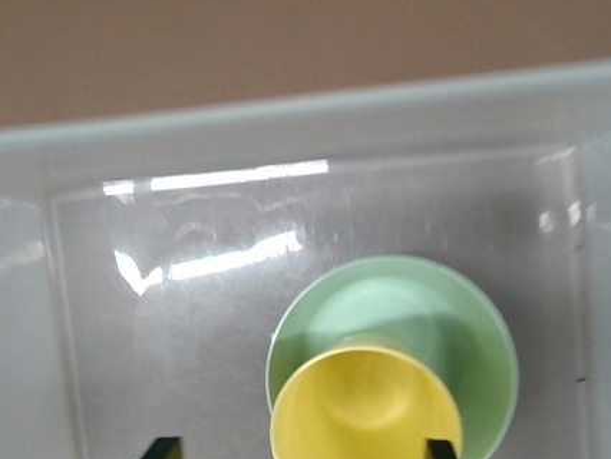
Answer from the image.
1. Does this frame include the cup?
Yes.
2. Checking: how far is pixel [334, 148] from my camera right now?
About 28.9 cm.
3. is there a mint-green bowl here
Yes.
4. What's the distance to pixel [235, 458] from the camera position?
About 31.4 cm.
